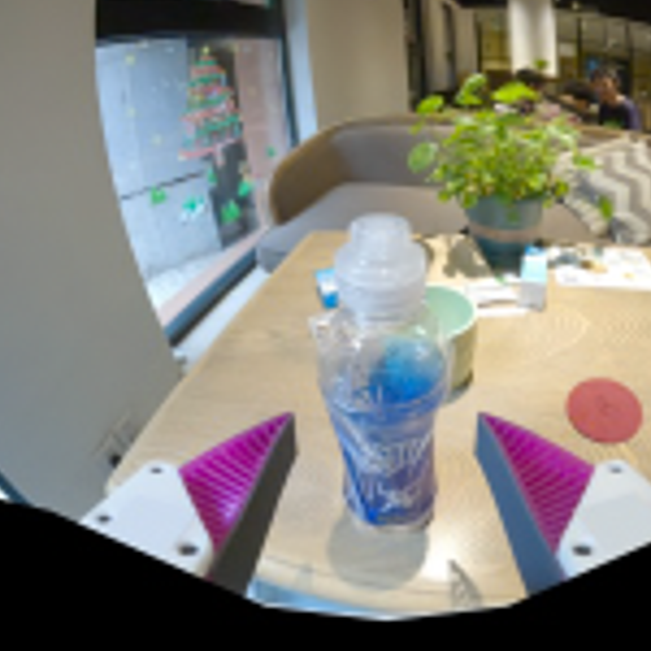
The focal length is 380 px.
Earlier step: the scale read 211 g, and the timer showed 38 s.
<question>Which has the larger distance to the camera, the leafy green potted plant at pixel (496, 158) or the surface at (184, 488)?</question>
<answer>The leafy green potted plant at pixel (496, 158)</answer>
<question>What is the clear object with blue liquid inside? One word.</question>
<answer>Bottle</answer>
<question>What's the difference between how far the surface at (201, 71) is and how far the surface at (336, 479) is from the camera, in centimetres?</question>
<answer>~78.0 centimeters</answer>
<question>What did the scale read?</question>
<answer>211 g</answer>
<question>How much farther than the surface at (93, 436) is the surface at (366, 206) from the camera, in centimetres?</question>
<answer>~57.1 centimeters</answer>
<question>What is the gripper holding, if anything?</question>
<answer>The gripper doesn't appear to be holding anything.</answer>
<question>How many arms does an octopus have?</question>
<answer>Eight arms</answer>
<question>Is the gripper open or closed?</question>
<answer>The gripper is open.</answer>
<question>What is the distance between the camera and the flat red disc at pixel (605, 410), in centimetres?</question>
<answer>~30.1 centimeters</answer>
